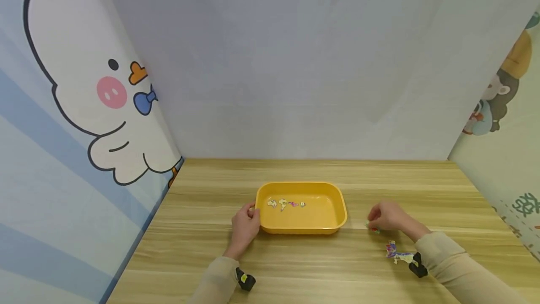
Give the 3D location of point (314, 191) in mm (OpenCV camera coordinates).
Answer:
(128, 133, 677)

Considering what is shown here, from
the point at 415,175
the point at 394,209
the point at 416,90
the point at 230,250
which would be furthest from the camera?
the point at 415,175

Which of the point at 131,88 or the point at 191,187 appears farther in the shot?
the point at 191,187

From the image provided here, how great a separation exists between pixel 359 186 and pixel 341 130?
8.55 inches

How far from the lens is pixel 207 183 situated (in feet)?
2.462

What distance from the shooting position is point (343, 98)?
677 mm

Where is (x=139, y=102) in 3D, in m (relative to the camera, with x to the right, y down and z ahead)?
(-0.399, -0.166, 0.640)

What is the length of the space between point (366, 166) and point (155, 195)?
0.725m

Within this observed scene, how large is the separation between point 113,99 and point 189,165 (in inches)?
13.79

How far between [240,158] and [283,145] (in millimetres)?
184

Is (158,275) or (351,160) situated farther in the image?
(351,160)

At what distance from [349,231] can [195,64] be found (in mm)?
728

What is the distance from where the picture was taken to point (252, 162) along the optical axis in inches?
32.02

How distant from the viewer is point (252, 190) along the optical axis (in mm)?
726

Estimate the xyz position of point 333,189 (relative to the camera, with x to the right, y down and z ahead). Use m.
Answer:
(0.187, 0.127, 0.677)

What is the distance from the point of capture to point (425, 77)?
63.3 centimetres

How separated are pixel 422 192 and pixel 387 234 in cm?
21.3

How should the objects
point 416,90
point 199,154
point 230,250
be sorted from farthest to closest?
point 199,154
point 416,90
point 230,250

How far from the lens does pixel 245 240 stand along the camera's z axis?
1.595 ft

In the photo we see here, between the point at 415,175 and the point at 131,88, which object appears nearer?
the point at 131,88

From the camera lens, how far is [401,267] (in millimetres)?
518

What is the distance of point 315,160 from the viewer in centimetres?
79.7

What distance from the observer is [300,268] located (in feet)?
1.724
